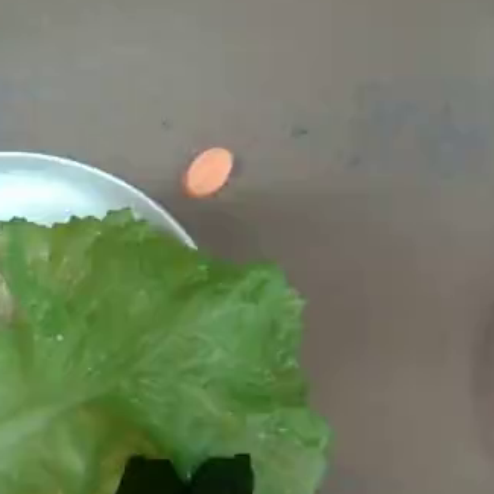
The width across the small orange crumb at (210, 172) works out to 2 cm.
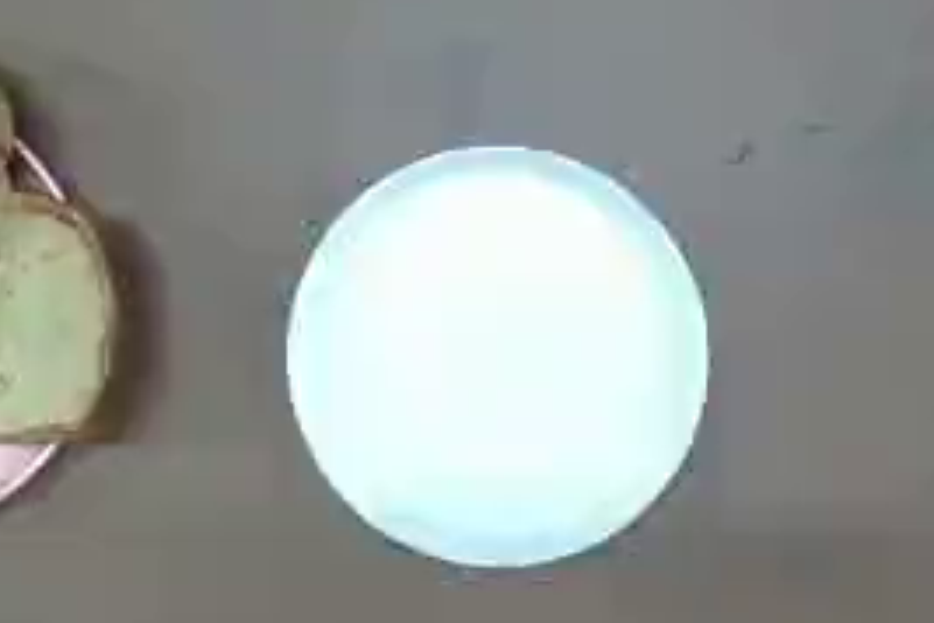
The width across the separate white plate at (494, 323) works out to 18 cm.
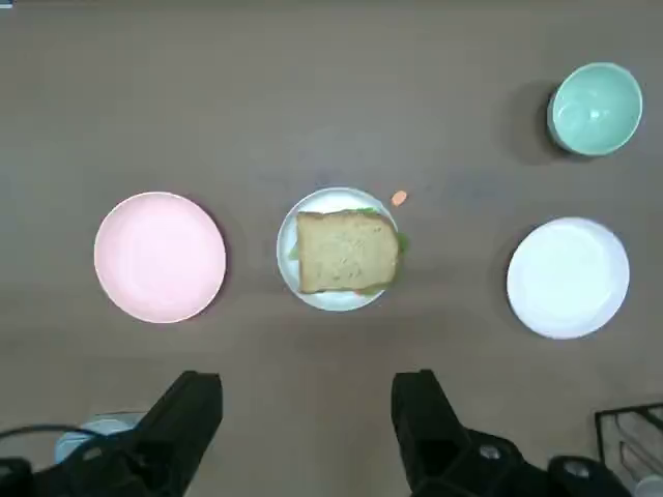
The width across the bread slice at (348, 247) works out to 14 cm.
